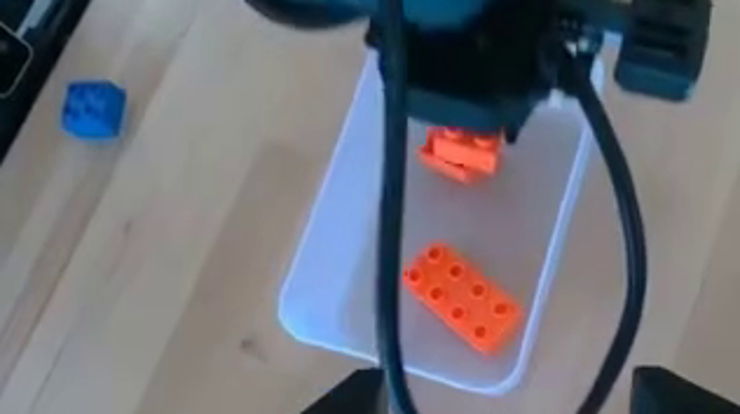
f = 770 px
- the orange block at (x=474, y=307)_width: 3.1 centimeters
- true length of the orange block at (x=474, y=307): 6.7 centimeters
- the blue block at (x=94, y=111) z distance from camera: 50.2 centimeters
